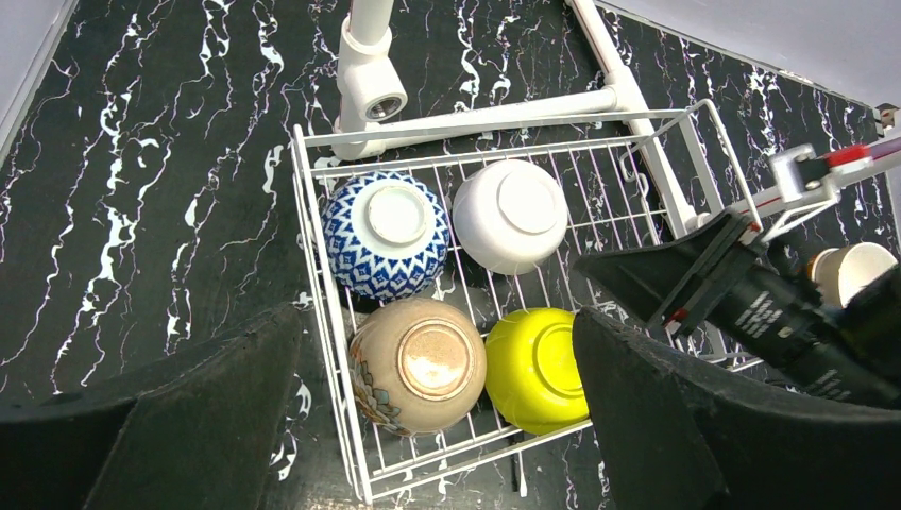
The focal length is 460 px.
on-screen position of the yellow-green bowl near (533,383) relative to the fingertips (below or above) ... Below
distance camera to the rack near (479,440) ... 42.8 centimetres
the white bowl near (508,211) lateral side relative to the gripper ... Right
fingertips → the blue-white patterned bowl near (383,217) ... 21.7 centimetres
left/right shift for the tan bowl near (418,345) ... 1.5 centimetres to the left
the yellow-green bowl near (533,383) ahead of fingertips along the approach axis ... 7.6 centimetres
